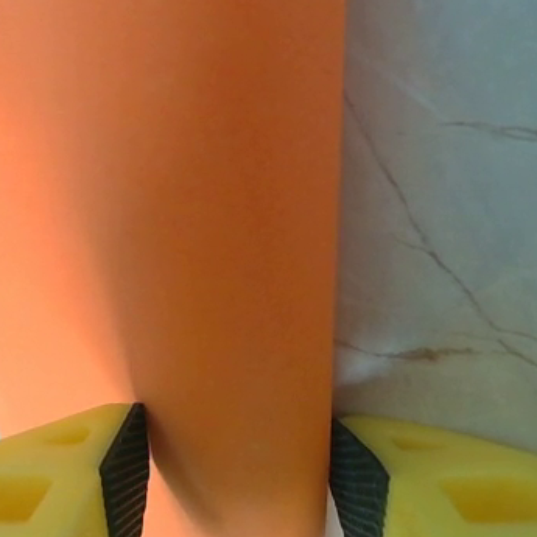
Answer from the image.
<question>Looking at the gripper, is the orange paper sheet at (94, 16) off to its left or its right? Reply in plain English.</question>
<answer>The orange paper sheet? left.</answer>
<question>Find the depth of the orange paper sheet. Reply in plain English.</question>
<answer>Roughly 2.7 inches.</answer>
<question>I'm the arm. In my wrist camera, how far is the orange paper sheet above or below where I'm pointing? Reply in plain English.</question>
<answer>2.4 inches up in the wrist view.</answer>
